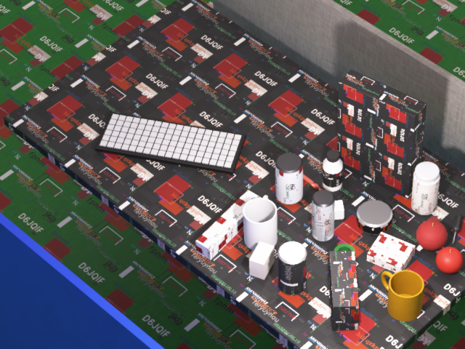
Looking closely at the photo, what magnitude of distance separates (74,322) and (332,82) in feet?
3.448

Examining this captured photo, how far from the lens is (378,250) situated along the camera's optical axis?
3553 millimetres

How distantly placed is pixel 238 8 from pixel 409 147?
0.909 metres

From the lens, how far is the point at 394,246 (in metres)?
3.560

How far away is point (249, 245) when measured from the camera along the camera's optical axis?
11.799ft

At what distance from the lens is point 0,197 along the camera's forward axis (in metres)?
4.554

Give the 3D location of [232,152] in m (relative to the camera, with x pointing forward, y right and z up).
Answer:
(3.790, -0.001, 0.055)

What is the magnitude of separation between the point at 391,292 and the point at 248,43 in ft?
3.161

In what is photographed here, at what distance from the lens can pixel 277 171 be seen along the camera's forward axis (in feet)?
11.890

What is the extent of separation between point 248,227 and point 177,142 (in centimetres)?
38.3

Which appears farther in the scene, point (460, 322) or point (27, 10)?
point (27, 10)

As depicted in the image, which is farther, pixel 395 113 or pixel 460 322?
pixel 460 322

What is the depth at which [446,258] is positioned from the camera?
11.479 feet

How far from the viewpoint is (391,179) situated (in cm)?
367.8

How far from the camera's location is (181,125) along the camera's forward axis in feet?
12.655

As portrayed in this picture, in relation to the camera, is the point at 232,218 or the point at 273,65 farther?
the point at 273,65

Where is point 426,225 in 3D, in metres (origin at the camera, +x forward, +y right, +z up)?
(3.550, 0.453, -0.119)
